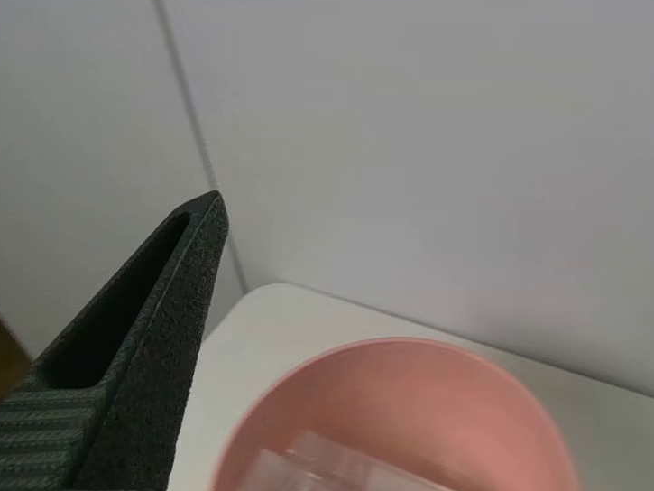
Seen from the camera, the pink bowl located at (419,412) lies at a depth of 0.300 m.
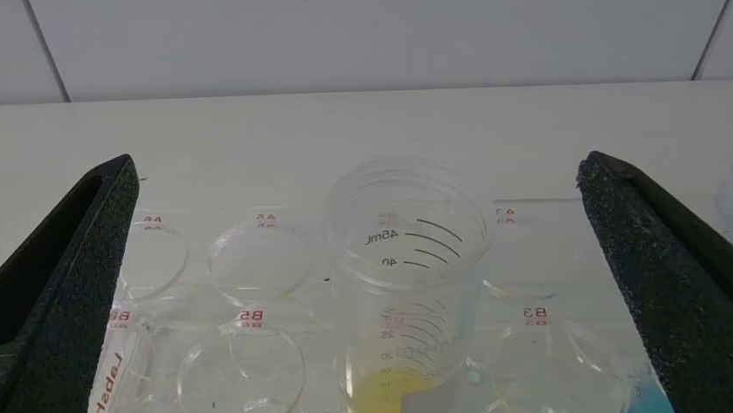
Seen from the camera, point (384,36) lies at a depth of 0.336 m.
